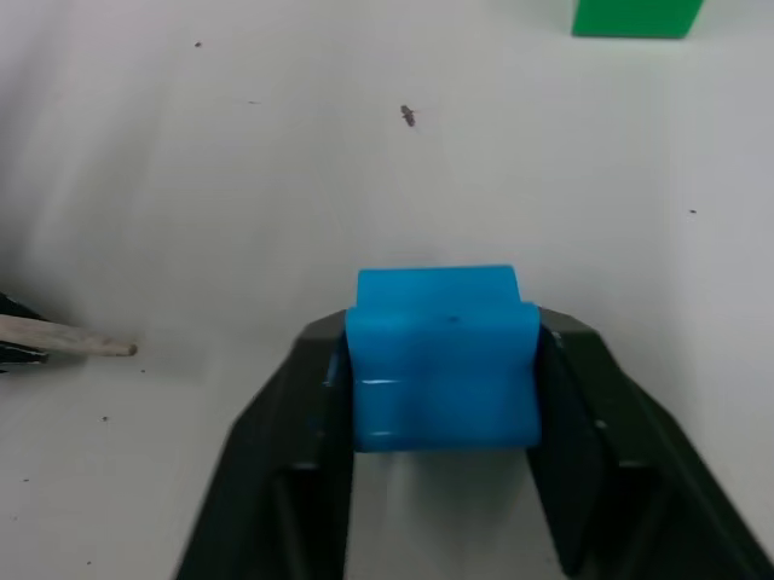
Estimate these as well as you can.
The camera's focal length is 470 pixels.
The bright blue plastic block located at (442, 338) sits 8 cm from the camera.
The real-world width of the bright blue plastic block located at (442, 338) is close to 3 cm.
